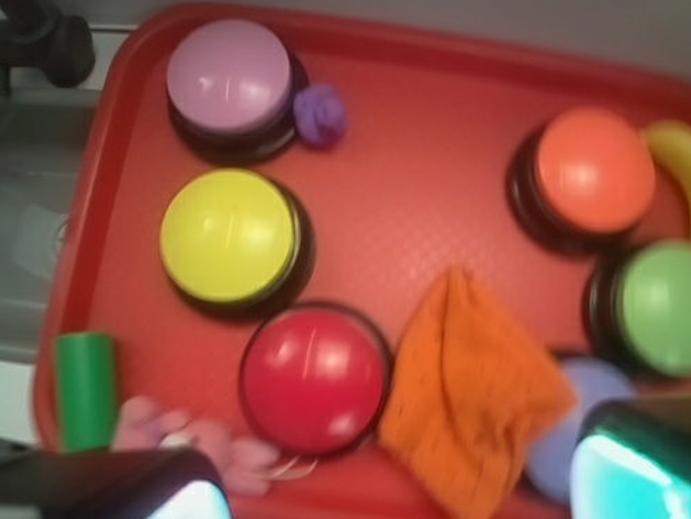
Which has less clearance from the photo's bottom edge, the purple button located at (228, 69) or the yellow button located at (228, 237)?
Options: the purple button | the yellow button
the yellow button
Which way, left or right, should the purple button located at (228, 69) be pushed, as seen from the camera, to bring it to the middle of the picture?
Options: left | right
right
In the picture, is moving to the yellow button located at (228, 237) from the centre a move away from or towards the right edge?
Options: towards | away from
away from
